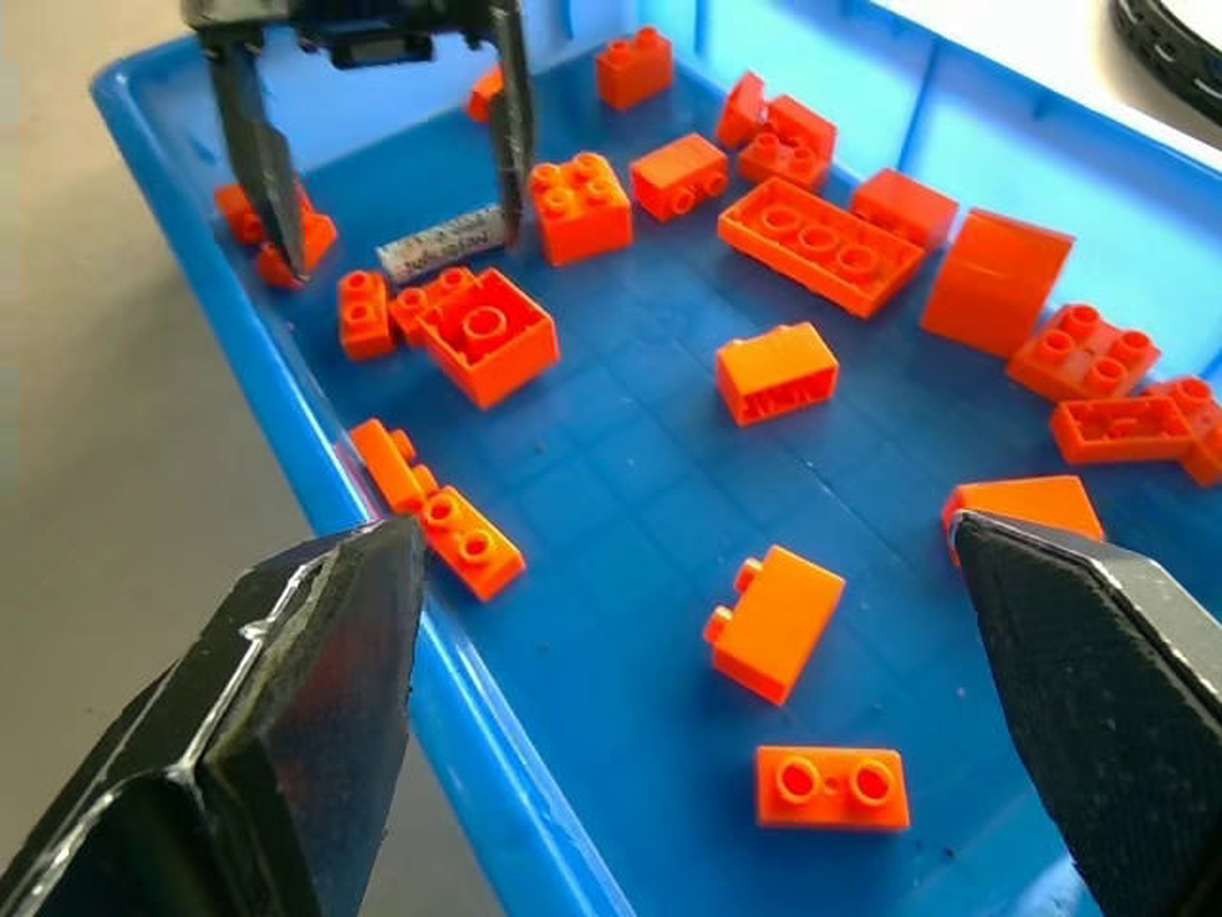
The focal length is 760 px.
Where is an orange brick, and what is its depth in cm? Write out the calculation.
Position in the image: (808, 788)
Endpoints: (757, 786), (906, 790)
Apparent size = √((906 - 757)² + (790 - 786)²) = 149 px
Physical size ≈ 3.0 cm
Distance = focal length × physical size / apparent size = 760 × 3.0 / 149 = 15.3 cm
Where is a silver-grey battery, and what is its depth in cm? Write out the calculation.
Position in the image: (472, 234)
Endpoints: (384, 268), (504, 222)
Apparent size = √((504 - 384)² + (268 - 222)²) = 129 px
Physical size ≈ 4.3 cm
Distance = focal length × physical size / apparent size = 760 × 4.3 / 129 = 25.3 cm
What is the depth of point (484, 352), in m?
0.225
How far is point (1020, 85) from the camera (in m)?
0.211
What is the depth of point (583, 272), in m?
0.262
